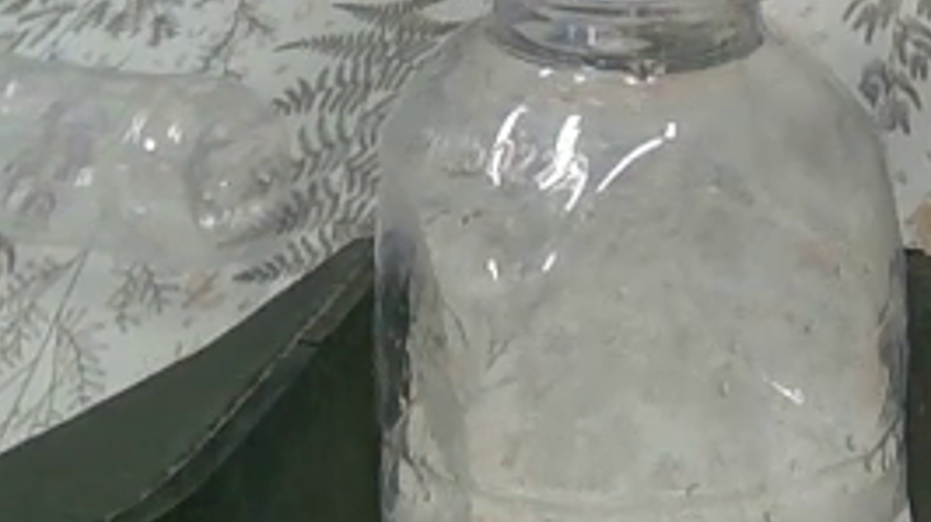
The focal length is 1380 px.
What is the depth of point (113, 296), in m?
0.468
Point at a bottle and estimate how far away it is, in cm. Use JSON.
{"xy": [635, 250], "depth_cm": 12.0}
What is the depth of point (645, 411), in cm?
12.1
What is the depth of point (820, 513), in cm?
12.8
